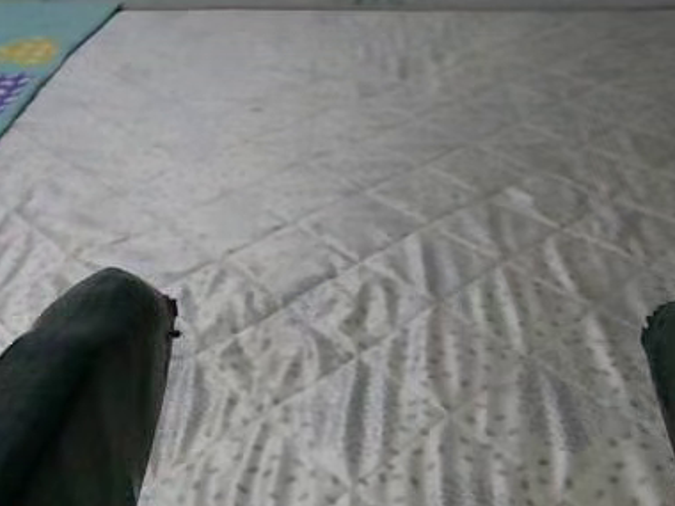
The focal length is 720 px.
Question: How much extra distance from the camera does the spot at (452, 66) have compared with the spot at (443, 412)?
Answer: Just about 53.6 cm.

Question: Distance of the spot at (354, 350) relative to the spot at (443, 412)?
Answer: Estimated: 9.3 cm.

Question: is the spot at (610, 308) closer than 80 cm to the camera
(yes/no)
Answer: Yes.

Question: Determine whether the spot at (18, 105) or the spot at (356, 9) is closer to the camera.
Answer: That would be the spot at (18, 105).

